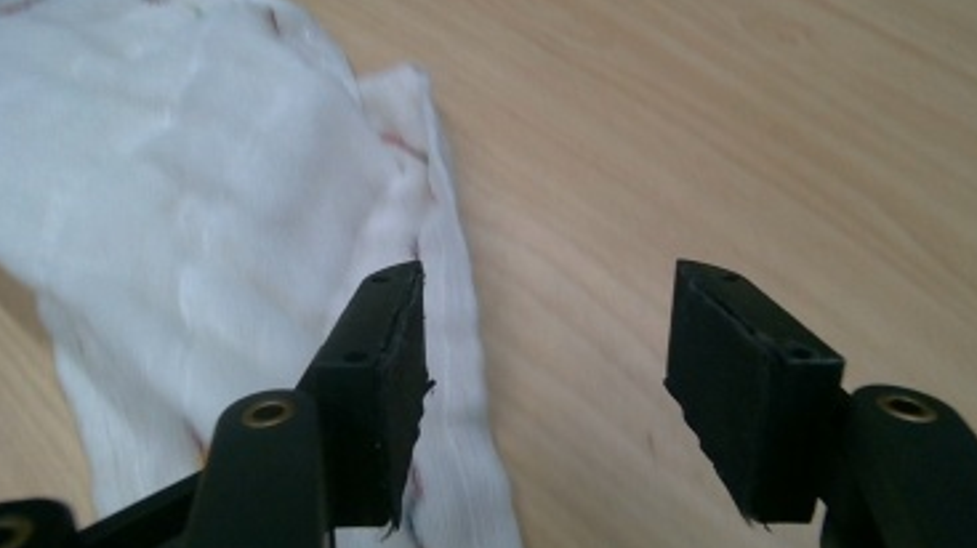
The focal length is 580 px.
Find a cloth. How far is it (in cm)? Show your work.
Position in the image: (187, 176)
Edge pixels: (42, 314), (457, 234)
Apparent span = sqrt((457 - 42)^2 + (314 - 234)^2) = 423 px
Physical span ≈ 13.2 cm
Distance = focal length * physical span / apparent span = 580 * 13.2 / 423 = 18.1 cm
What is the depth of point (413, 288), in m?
0.10
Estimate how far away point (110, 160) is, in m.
0.20
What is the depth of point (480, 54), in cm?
25.1
